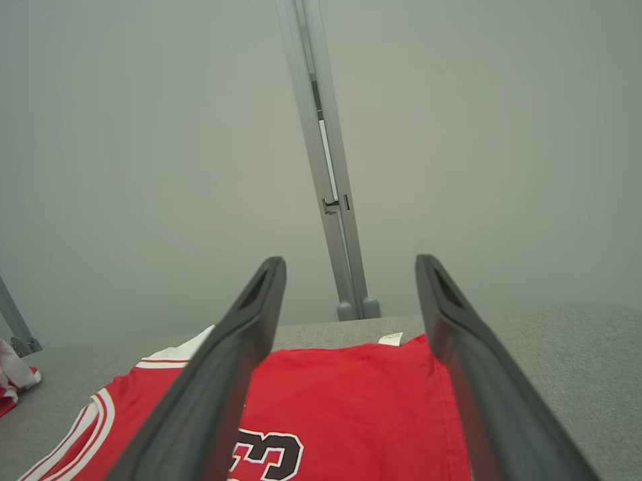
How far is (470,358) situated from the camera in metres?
0.072

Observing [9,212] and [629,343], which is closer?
[629,343]

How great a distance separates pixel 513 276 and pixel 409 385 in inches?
16.17

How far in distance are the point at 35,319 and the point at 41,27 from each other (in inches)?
27.57

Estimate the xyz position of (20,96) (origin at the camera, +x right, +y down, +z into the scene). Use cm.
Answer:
(-59.2, -28.4, 65.4)

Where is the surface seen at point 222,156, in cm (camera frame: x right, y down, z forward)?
(-18.7, -16.1, 64.3)

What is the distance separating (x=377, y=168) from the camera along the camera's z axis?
0.607 m

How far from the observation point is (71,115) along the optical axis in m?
0.652

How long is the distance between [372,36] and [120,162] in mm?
536

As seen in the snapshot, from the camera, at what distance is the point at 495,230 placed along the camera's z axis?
590 millimetres

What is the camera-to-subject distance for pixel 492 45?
0.495 metres

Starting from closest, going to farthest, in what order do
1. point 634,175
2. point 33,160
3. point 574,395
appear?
1. point 574,395
2. point 634,175
3. point 33,160

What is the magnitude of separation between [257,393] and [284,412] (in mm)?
46

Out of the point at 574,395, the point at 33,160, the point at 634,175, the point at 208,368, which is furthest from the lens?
the point at 33,160

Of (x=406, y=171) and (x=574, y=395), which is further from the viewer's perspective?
(x=406, y=171)

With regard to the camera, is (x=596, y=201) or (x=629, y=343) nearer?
(x=629, y=343)

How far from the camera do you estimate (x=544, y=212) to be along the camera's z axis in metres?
0.556

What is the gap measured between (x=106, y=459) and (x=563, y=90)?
75.4cm

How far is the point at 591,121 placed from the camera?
0.490m

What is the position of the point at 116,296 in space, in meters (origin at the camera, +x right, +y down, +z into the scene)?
(-0.489, 0.136, 0.813)

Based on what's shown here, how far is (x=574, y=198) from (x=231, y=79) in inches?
24.72

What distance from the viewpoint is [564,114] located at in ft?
1.634

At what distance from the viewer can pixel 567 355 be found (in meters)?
0.332
